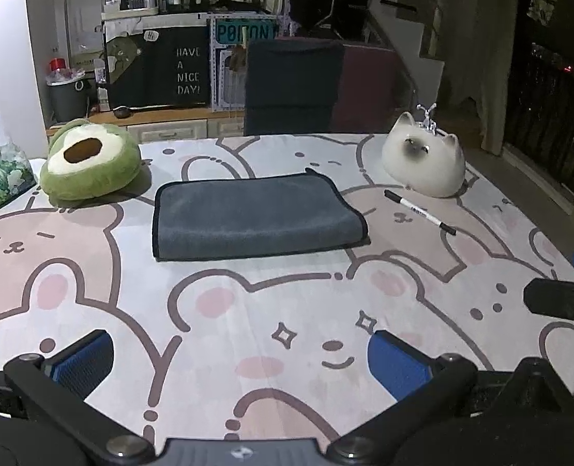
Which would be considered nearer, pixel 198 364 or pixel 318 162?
pixel 198 364

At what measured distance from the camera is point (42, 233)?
1.638ft

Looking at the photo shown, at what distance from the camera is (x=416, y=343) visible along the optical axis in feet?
1.39

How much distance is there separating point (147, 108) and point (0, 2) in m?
1.13

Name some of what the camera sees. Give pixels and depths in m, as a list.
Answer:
- grey towel (256,218): 0.552 m
- white cat figurine (422,161): 0.666 m
- black pen (420,211): 0.639 m
- worktop (189,331): 0.404 m
- avocado plush (88,166): 0.526 m

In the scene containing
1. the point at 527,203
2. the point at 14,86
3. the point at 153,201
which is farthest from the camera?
the point at 527,203

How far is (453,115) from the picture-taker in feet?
9.33

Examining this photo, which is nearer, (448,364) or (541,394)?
(541,394)

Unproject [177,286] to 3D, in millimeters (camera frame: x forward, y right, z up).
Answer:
(455, -133, -65)

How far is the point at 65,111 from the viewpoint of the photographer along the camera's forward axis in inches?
76.75

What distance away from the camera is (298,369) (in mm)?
383

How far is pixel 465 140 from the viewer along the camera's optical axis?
9.236 ft

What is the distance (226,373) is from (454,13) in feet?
10.31

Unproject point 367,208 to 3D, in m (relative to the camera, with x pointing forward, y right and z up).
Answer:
(0.633, 0.135, 0.041)

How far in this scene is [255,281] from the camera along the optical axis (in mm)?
478

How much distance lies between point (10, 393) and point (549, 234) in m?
2.57

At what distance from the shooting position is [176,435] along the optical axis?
30.8 cm

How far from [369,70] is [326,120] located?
741 millimetres
